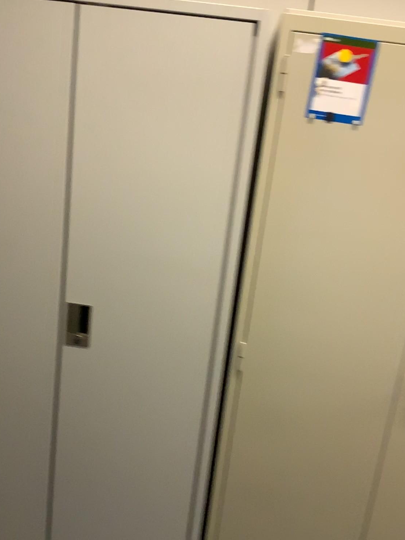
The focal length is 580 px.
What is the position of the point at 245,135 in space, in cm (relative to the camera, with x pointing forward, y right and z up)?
(154, 11, 35)

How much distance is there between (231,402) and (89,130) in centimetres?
89

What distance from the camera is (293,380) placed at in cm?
172

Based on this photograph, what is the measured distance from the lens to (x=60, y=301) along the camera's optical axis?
1.71 m

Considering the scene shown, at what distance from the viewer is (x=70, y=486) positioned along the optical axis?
1.85 metres

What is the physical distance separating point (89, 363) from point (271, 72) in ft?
3.20

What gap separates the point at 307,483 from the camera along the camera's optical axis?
180 cm

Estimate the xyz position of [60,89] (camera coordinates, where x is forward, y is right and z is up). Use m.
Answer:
(1.56, -0.38, 0.48)

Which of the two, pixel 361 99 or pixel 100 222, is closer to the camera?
pixel 361 99

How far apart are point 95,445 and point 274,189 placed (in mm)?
961

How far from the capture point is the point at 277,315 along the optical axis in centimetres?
168

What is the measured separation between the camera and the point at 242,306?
66.3 inches

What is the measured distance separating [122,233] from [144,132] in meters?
0.28

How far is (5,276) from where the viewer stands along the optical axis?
171cm

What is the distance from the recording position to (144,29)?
4.92 feet

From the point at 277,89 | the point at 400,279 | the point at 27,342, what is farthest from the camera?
the point at 27,342

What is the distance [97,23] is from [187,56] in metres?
0.25

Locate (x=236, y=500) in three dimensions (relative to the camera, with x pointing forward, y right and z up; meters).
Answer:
(1.83, 0.11, -0.73)

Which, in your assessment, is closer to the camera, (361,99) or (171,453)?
(361,99)

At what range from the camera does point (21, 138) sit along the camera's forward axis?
1606 mm

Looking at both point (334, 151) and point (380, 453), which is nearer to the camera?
point (334, 151)

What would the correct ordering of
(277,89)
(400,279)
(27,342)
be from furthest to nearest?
(27,342)
(400,279)
(277,89)

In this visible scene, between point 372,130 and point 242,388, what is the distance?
82 centimetres
